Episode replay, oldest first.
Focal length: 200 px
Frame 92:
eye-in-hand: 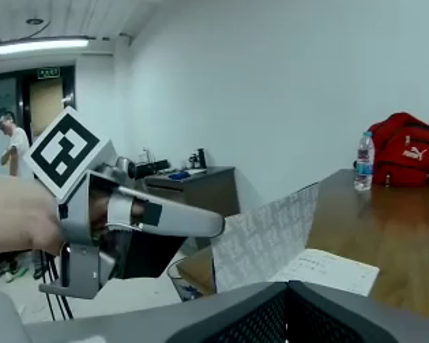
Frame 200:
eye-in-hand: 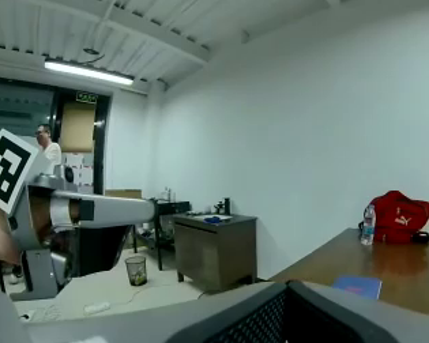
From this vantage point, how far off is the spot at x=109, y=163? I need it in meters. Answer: 3.64 meters
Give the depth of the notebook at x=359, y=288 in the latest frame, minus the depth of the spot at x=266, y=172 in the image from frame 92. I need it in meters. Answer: -0.96 meters
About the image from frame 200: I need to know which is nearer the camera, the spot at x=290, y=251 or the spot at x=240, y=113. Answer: the spot at x=290, y=251
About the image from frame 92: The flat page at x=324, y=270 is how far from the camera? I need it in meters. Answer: 0.27 meters
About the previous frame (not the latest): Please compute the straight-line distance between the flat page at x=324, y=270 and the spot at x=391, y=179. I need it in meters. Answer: 0.56 meters
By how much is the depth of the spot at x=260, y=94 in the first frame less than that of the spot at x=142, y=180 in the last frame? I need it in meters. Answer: 2.56 meters
